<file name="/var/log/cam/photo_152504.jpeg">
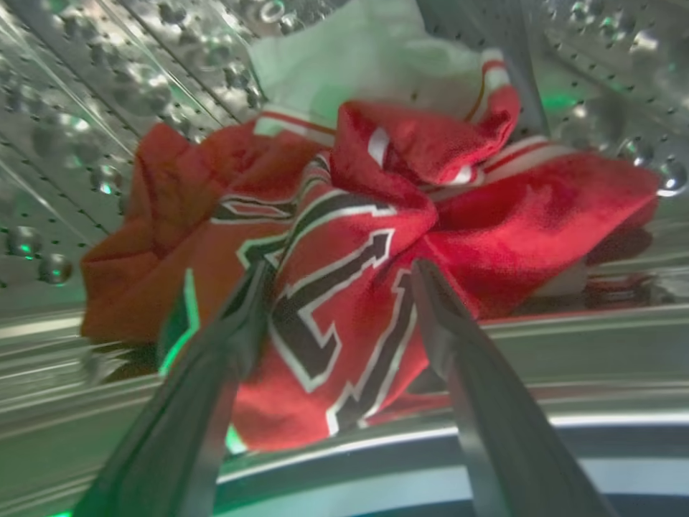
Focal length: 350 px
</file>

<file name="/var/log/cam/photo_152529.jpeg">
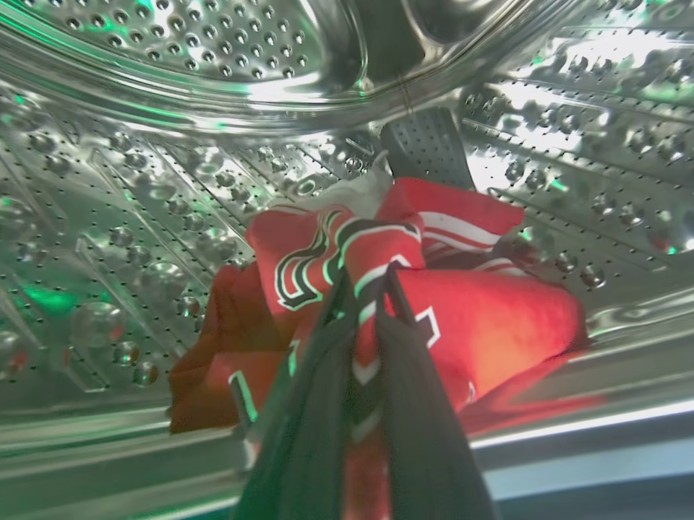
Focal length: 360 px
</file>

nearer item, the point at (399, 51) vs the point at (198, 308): the point at (198, 308)
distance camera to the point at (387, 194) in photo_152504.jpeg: 12.6 centimetres
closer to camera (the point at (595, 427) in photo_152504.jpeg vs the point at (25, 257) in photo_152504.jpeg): the point at (595, 427) in photo_152504.jpeg
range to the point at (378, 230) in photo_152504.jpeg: 11.7 centimetres
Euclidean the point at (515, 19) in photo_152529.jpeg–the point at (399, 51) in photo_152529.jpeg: 9.7 centimetres
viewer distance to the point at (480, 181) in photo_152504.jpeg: 13.9 centimetres
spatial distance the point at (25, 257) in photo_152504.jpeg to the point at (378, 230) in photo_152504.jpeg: 15.4 centimetres
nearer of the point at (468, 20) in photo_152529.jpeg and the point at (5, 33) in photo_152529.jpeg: the point at (5, 33) in photo_152529.jpeg
